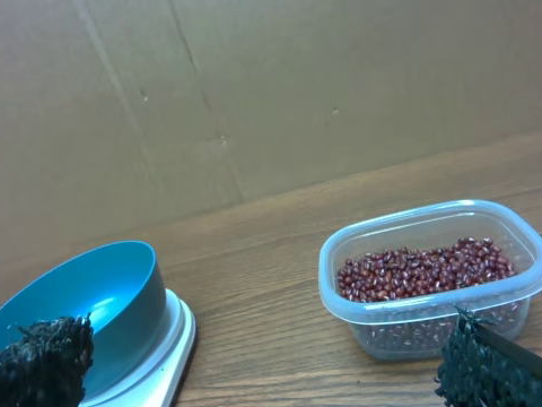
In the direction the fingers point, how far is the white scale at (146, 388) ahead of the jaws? about 14.5 centimetres
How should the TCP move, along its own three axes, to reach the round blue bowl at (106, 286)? left 18.6 centimetres, then down 18.3 centimetres, then forward 25.7 centimetres
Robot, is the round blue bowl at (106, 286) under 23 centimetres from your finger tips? no
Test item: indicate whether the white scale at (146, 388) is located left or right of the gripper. left
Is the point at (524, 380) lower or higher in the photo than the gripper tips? lower
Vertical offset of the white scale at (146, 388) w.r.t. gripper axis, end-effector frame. down 20.4 centimetres
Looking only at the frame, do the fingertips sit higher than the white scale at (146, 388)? yes
